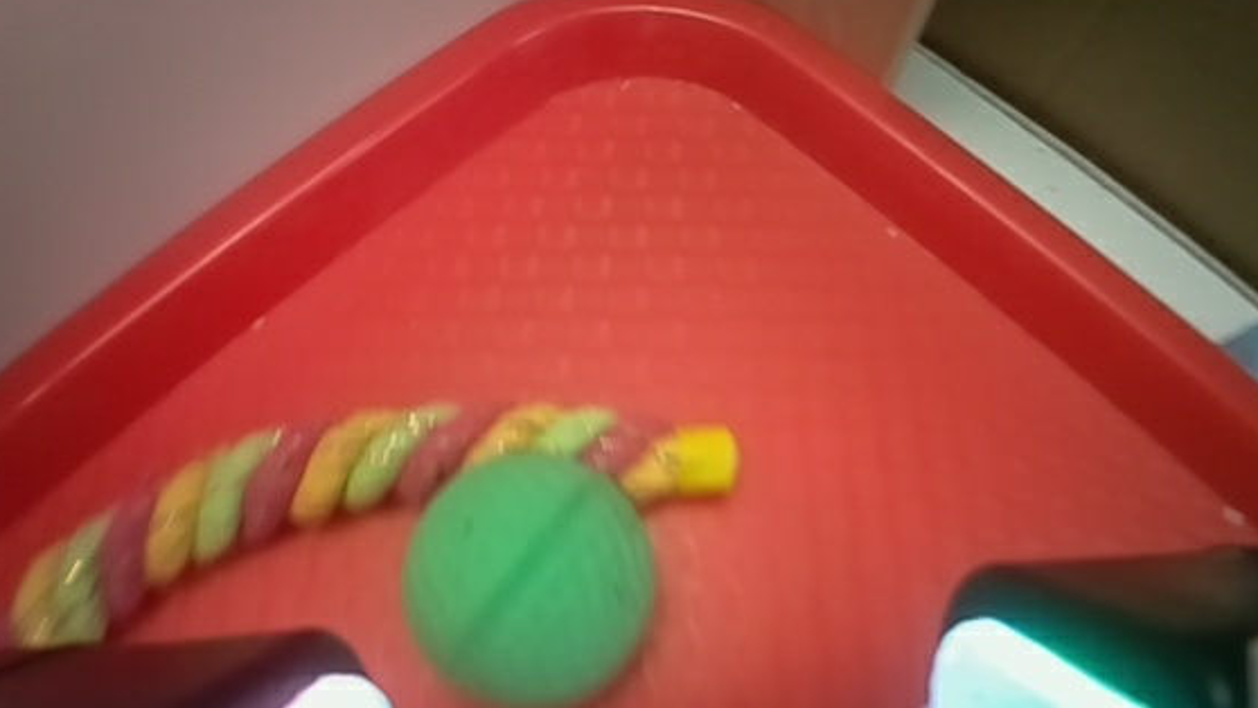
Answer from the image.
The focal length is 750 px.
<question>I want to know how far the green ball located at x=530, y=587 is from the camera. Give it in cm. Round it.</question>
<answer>approximately 11 centimeters</answer>
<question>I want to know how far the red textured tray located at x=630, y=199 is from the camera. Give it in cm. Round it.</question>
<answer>approximately 17 centimeters</answer>
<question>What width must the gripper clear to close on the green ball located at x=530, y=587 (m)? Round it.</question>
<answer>approximately 0.04 meters</answer>
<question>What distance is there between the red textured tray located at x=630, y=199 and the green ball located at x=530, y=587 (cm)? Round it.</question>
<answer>approximately 10 centimeters</answer>
